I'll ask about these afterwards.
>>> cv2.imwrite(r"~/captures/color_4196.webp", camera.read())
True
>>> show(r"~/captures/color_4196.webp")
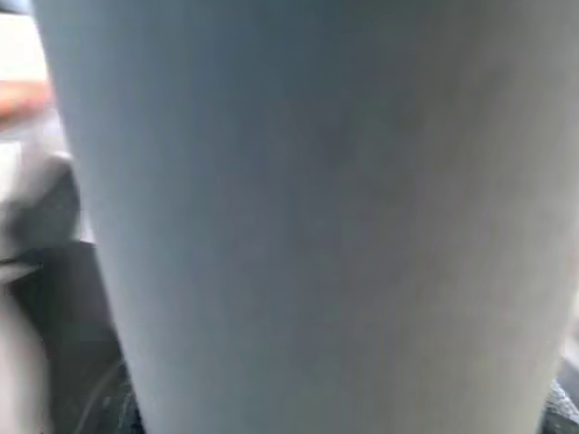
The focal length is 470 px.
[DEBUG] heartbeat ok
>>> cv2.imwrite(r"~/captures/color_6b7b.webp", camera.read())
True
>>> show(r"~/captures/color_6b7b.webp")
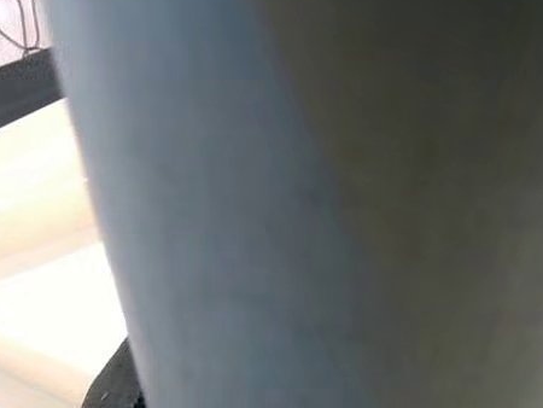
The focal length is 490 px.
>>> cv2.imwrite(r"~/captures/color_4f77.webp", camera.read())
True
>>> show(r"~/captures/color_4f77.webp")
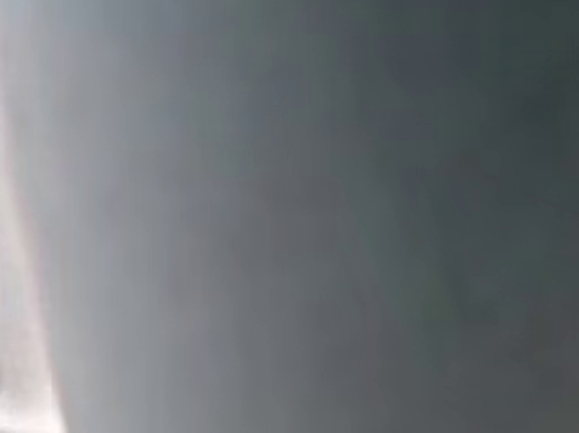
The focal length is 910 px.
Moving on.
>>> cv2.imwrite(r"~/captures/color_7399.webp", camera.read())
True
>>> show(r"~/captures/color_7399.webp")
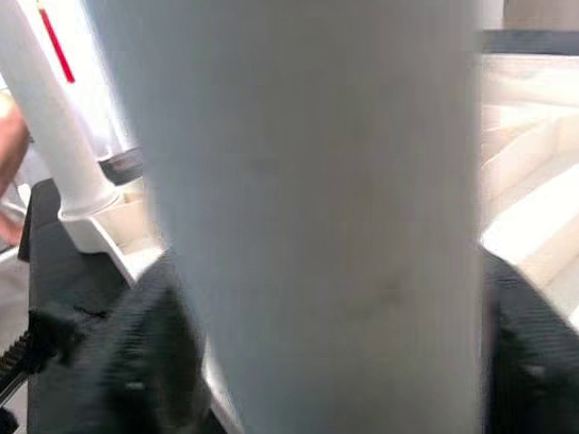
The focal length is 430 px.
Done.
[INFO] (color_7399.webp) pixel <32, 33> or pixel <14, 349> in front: pixel <14, 349>
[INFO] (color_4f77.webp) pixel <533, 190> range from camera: 1.7 in
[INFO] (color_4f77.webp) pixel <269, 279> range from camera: 1.9 in
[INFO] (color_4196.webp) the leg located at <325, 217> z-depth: 1.7 in
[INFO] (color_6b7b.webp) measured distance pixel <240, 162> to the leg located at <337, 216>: 0.4 in
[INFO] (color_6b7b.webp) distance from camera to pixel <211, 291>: 2.1 in
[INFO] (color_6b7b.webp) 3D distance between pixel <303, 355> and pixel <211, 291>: 0.5 in
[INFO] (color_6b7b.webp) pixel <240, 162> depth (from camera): 1.8 in
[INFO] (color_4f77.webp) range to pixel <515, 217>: 1.8 in
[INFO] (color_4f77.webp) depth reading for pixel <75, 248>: 2.2 in
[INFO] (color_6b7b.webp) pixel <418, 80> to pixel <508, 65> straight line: 0.3 in
